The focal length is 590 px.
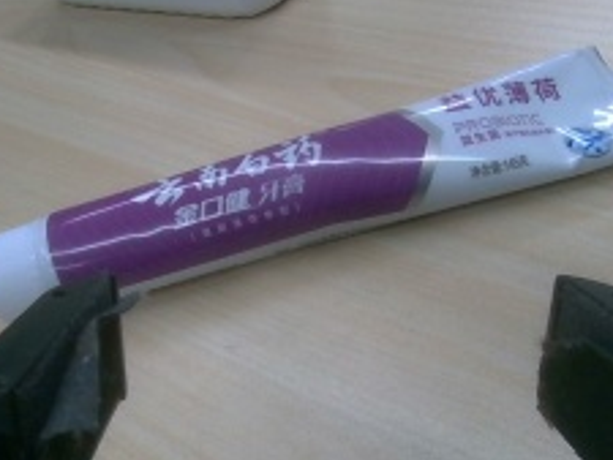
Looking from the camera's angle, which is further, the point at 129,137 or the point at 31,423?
the point at 129,137

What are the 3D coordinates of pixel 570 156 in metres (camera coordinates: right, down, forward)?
(0.073, -0.020, 0.170)

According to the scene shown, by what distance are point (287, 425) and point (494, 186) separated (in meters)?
0.088

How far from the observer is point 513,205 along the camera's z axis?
0.178 m

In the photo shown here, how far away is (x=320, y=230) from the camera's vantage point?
6.68 inches

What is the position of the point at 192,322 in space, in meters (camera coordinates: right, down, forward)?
(-0.034, 0.027, 0.172)

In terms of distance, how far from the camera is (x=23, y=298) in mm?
162

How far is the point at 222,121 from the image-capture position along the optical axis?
230 millimetres

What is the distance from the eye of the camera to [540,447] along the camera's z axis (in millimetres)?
133

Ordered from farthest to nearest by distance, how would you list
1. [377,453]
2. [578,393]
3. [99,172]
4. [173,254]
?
[99,172]
[173,254]
[377,453]
[578,393]

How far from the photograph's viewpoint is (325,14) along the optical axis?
0.861 ft

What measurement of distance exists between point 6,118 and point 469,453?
23.6 cm

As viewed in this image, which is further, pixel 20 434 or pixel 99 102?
pixel 99 102

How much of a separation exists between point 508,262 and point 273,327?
0.221 ft

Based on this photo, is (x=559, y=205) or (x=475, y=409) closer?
(x=475, y=409)

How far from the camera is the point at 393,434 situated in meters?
0.141

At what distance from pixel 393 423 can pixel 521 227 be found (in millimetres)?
69

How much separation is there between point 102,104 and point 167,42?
45 millimetres

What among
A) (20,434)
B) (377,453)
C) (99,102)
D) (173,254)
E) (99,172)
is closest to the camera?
(20,434)

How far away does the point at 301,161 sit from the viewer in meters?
0.166

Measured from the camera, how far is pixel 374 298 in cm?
16.7

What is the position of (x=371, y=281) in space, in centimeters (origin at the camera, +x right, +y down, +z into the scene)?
(1.9, 1.5, 17.0)

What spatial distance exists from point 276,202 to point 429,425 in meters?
0.070
